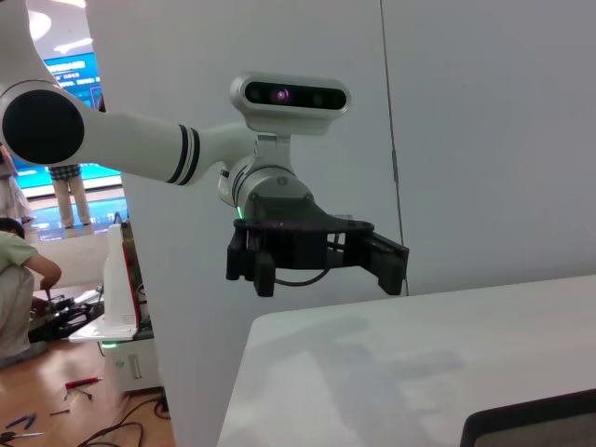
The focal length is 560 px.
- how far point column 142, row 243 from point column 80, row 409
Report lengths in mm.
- 1566 millimetres
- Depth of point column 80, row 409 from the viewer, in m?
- 2.107 metres
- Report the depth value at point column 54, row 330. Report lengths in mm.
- 2867 millimetres
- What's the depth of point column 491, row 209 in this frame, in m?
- 0.772 metres
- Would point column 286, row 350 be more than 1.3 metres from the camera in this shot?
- no
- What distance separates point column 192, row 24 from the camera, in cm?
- 73.3 centimetres
